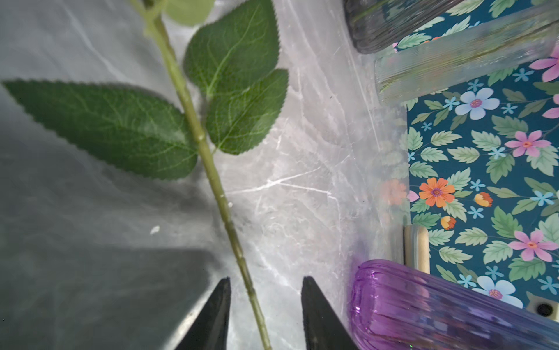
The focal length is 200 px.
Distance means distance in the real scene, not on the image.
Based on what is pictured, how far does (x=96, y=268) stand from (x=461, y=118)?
2.868 feet

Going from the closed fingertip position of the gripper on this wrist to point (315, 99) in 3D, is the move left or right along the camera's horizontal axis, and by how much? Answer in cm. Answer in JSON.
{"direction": "right", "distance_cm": 4.7}

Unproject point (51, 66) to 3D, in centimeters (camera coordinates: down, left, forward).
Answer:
(-3.3, 7.0, 6.3)

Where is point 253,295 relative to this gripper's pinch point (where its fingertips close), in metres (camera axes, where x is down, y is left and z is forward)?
(0.016, 0.008, 0.024)

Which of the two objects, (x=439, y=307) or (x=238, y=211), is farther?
(x=439, y=307)

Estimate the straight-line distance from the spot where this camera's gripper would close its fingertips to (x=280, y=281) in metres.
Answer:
0.05

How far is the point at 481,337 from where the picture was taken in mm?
179

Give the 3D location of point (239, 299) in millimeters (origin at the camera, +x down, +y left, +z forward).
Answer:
(67, 17, 114)

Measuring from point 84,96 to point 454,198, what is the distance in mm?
832

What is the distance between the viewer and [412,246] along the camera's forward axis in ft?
1.58

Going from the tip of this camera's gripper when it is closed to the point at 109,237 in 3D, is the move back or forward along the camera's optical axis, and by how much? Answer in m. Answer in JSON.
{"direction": "back", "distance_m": 0.022}

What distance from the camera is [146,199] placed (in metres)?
0.08

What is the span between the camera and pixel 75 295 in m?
0.07

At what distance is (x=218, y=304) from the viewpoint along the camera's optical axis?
73 mm

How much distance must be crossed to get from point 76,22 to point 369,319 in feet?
1.05

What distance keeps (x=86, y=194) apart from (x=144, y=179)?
0.060 feet

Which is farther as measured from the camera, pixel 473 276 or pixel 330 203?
pixel 473 276

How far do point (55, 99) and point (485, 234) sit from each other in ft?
2.80

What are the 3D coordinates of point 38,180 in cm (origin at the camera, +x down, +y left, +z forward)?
(0.1, 7.0, 6.0)

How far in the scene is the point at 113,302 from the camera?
0.07 m

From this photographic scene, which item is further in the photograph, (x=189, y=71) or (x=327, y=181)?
(x=327, y=181)

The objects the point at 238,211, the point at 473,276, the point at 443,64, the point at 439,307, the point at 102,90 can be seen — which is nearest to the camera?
the point at 102,90

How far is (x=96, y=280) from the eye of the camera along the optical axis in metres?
0.07

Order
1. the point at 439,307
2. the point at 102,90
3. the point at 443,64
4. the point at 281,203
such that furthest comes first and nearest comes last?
the point at 443,64 > the point at 439,307 > the point at 281,203 > the point at 102,90

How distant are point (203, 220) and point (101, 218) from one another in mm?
40

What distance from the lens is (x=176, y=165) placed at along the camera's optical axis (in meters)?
0.09

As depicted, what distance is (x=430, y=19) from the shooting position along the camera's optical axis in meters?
0.25
